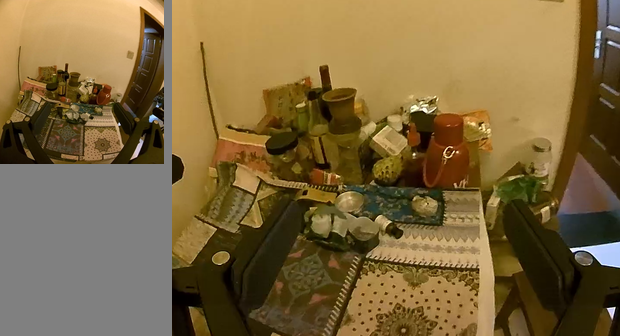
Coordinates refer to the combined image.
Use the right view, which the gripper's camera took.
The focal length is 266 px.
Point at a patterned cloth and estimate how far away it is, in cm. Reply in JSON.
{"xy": [408, 312], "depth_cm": 35.7}
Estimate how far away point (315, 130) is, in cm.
71.5
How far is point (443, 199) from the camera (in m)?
0.56
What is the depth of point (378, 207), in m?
0.57
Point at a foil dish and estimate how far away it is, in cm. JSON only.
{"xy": [349, 202], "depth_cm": 58.6}
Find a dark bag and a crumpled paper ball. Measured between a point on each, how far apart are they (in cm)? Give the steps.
Dark bag: at (341, 228), depth ~ 49.3 cm
Crumpled paper ball: at (425, 205), depth ~ 53.4 cm
Gap in the image plane ~ 17.3 cm
Depth gap = 53.4 - 49.3 = 4.1 cm
Straight-line distance = sqrt(gap in the image plane**2 + depth gap**2) = sqrt(17.3**2 + 4.1**2) = 17.8 cm
